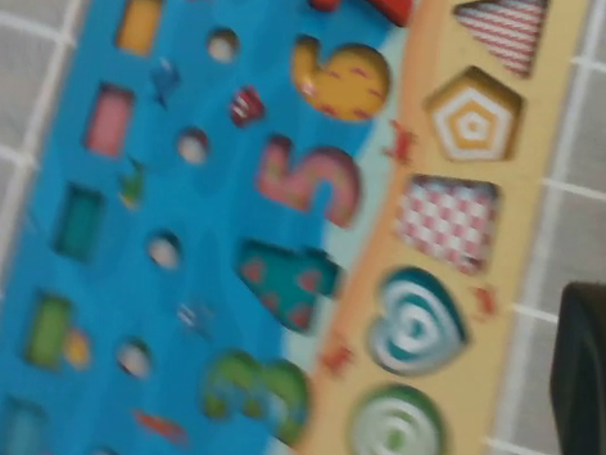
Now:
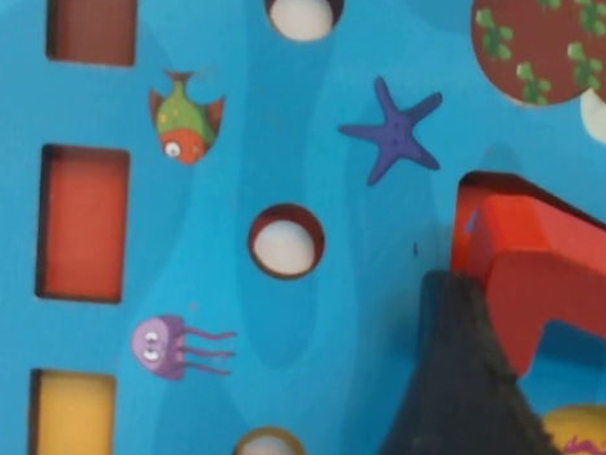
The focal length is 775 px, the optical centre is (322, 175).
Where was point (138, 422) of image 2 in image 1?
[171, 13]
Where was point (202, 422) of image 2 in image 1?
[197, 18]
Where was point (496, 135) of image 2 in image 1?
out of view
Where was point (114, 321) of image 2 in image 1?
out of view
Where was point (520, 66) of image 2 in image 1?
out of view
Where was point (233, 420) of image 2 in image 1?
[211, 20]
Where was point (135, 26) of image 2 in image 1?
out of view
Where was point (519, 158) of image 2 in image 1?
out of view
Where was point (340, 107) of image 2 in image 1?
out of view
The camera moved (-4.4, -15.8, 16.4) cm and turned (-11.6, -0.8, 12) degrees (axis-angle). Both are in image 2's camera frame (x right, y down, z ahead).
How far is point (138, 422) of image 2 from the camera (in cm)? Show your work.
Same point in image 1: (171, 13)
Lens distortion: small
With the camera's turn undone = (171, 13) rotated by (11.6, 0.8, -12) degrees = (124, -121)
Shift in y = -121 − 422 = -543 px
Pixels from centre = -121 − 175 = -296 px
Depth = (focal length × move down − pixels from centre × move ahead) / shift = (775 × (-15.8) − (-296) × 16.4) / (-543) = (-12245 − (-4854.4)) / (-543) = -7390.6 / (-543) = 13.6 cm
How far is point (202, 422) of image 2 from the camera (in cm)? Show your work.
Same point in image 1: (197, 18)
Lens distortion: small
With the camera's turn undone = (197, 18) rotated by (11.6, 0.8, -12) degrees = (152, -122)
Shift in y = -122 − 422 = -544 px
Pixels from centre = -122 − 175 = -297 px
Depth = (focal length × move down − pixels from centre × move ahead) / shift = (775 × (-15.8) − (-297) × 16.4) / (-544) = (-12245 − (-4870.8)) / (-544) = -7374.2 / (-544) = 13.6 cm
